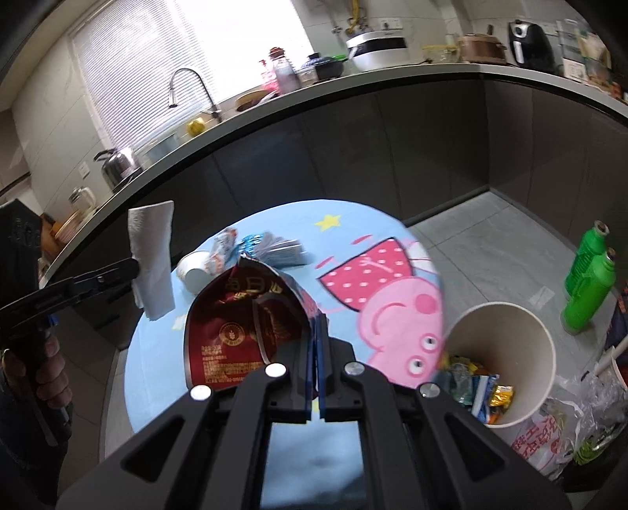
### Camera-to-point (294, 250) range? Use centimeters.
36.0

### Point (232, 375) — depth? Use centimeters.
11.2

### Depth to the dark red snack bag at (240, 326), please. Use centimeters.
12.6

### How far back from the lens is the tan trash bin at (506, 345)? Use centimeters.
31.8

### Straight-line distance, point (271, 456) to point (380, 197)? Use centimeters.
106.3

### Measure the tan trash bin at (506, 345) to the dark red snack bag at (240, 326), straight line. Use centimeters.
45.3

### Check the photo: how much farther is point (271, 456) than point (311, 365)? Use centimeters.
9.1

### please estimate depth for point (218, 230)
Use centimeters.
95.4

